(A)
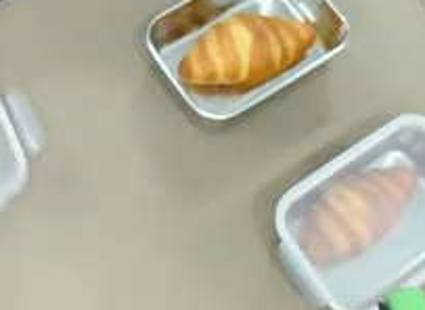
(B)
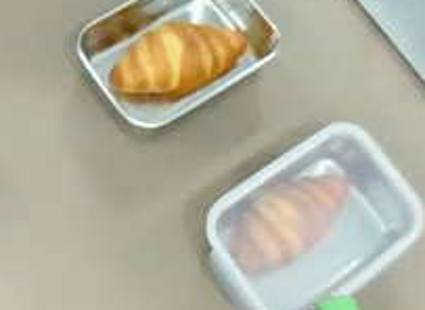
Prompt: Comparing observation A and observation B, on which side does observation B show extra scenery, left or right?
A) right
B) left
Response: A

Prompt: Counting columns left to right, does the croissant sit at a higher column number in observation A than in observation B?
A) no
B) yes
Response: B

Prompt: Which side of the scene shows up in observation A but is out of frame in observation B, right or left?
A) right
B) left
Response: B

